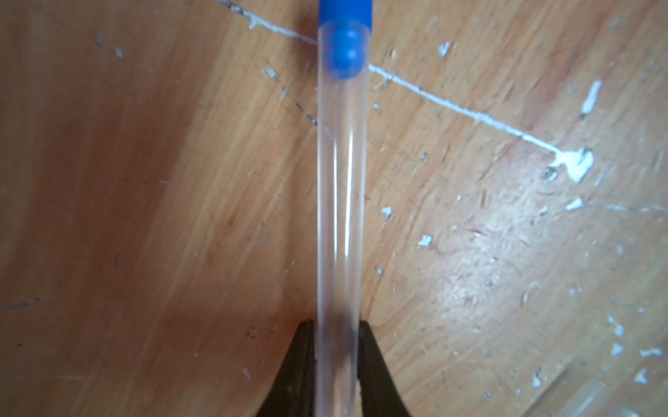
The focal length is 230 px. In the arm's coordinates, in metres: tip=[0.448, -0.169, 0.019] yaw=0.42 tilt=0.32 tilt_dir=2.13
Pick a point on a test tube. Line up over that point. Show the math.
Test tube: at (335, 330)
Where the gripper would land: (338, 333)
Offset right in the picture ~ -0.001 m
Offset up in the picture ~ 0.006 m
Picture right, in the arm's axes = (cos(yaw), sin(yaw)) = (cos(0.42), sin(0.42)) = (0.913, 0.408)
Picture up, in the arm's axes = (-sin(yaw), cos(yaw)) = (-0.408, 0.913)
Move = offset right * picture right + offset up * picture up = -0.001 * (0.913, 0.408) + 0.006 * (-0.408, 0.913) = (-0.003, 0.005) m
Goal = tip + move = (0.448, -0.169) + (-0.003, 0.005) = (0.445, -0.164) m
Length of the move = sqrt((-0.003)**2 + 0.005**2) = 0.006 m
Lined up already (within 0.02 m)? 0.006 < 0.02, so yes
